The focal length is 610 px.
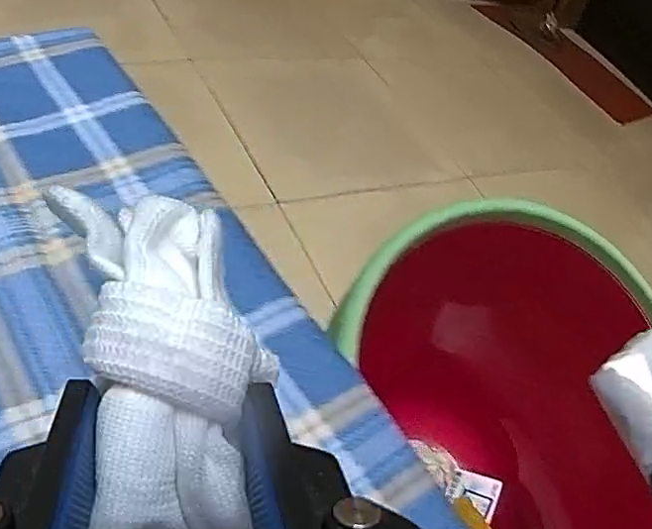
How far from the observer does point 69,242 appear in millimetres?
237

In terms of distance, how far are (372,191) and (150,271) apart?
45.34 inches

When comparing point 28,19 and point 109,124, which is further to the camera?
point 28,19

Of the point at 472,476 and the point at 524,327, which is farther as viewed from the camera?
the point at 472,476

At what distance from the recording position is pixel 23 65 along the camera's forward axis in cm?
30.5

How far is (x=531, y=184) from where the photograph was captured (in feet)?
4.827

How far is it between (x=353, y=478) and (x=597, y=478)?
0.912ft

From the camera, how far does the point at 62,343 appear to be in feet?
0.672

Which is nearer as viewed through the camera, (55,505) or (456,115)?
(55,505)

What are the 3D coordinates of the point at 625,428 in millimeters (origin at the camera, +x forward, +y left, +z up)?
(226, -128, -66)

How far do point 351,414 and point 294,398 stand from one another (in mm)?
22

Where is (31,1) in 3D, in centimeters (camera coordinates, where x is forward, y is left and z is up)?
(138.0, 75.8, 71.4)

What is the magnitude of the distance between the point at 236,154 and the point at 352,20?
2.768 ft

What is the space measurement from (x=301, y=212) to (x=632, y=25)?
2038 millimetres

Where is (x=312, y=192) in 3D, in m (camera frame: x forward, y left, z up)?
(1.190, 0.025, 0.140)

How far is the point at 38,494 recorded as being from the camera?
0.073 meters

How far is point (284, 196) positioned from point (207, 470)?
1064 mm

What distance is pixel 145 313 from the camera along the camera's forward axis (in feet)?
0.354

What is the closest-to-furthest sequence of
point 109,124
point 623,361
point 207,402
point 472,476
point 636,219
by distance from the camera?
point 207,402 < point 623,361 < point 109,124 < point 472,476 < point 636,219

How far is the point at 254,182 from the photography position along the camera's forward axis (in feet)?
3.791

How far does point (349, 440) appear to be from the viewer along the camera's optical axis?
21.7 cm

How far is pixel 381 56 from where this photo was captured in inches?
66.20

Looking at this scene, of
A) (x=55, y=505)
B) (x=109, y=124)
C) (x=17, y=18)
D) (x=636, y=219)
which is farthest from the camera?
(x=636, y=219)
